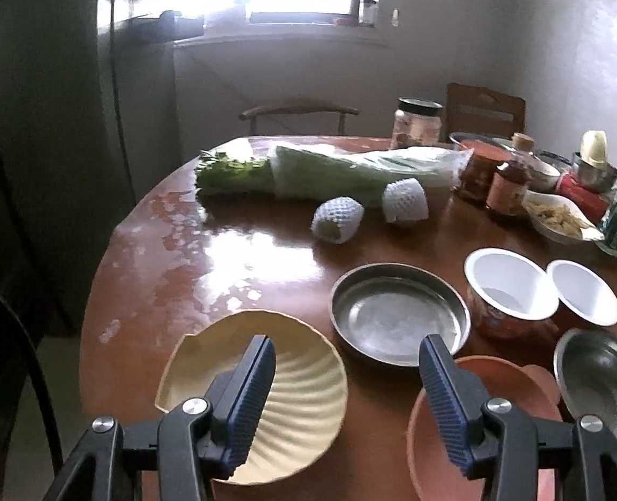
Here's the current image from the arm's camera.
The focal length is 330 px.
Seen from the camera, which is farther off, the surface at x=276, y=236 or the surface at x=330, y=373? The surface at x=276, y=236.
Estimate the distance between the camera and the surface at x=199, y=309. 32.5 cm.
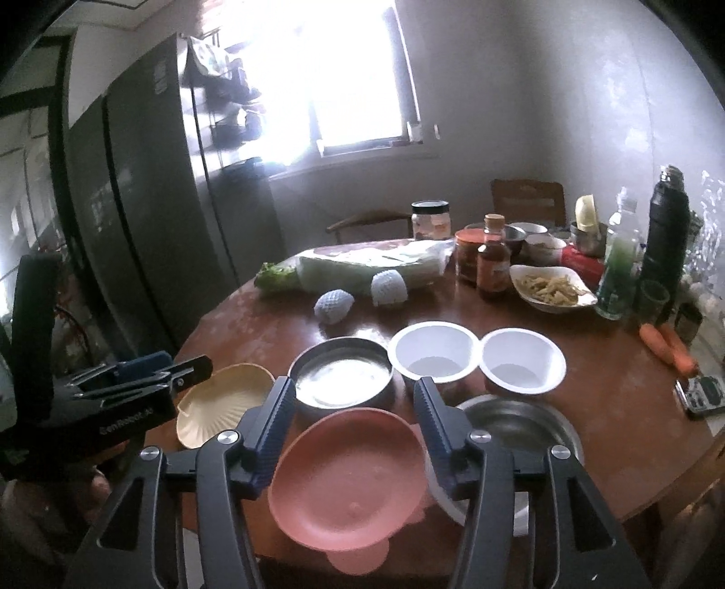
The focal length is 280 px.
Estimate the distance between the camera and the surface at x=356, y=445. 26.6 cm.
